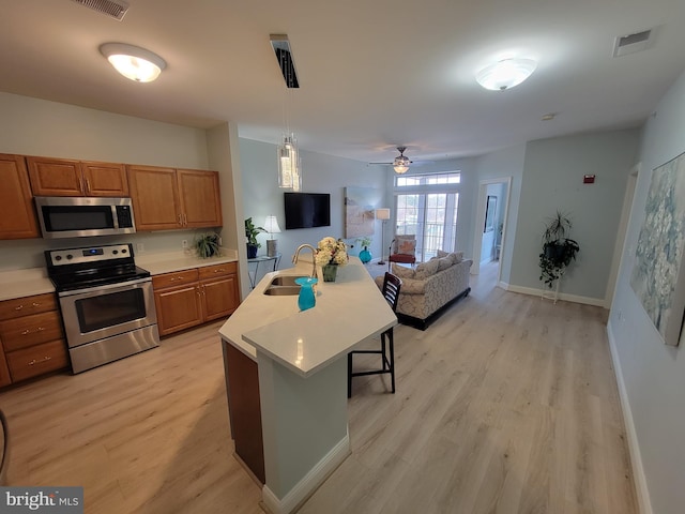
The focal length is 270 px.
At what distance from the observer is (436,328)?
3688 mm

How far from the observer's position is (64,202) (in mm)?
2695

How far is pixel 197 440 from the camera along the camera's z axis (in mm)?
1960

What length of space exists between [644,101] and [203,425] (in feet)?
16.6

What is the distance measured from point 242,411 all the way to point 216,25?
2.30 metres

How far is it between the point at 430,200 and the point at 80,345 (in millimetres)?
7245

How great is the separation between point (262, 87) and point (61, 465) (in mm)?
3157

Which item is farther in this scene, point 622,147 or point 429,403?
point 622,147

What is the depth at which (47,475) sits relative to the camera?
5.59 feet

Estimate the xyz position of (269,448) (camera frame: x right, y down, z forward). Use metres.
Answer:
(-0.38, 0.99, 1.42)

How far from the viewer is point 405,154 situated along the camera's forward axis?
19.4 ft

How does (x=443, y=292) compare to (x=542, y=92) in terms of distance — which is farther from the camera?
(x=443, y=292)

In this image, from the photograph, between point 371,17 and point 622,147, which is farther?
point 622,147

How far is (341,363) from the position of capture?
5.64 ft

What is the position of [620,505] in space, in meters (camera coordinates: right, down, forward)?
(1.58, 1.42, 1.55)

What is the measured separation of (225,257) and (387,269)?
4.45 metres

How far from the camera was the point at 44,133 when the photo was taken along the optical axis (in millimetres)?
2732

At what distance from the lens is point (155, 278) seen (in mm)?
3125

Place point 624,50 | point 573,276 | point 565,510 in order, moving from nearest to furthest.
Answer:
1. point 565,510
2. point 624,50
3. point 573,276

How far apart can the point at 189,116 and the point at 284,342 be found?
321cm

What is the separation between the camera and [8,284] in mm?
2633

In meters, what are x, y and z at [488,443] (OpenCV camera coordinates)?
(1.04, 1.33, 1.94)

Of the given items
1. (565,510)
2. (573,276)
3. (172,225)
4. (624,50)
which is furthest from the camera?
(573,276)
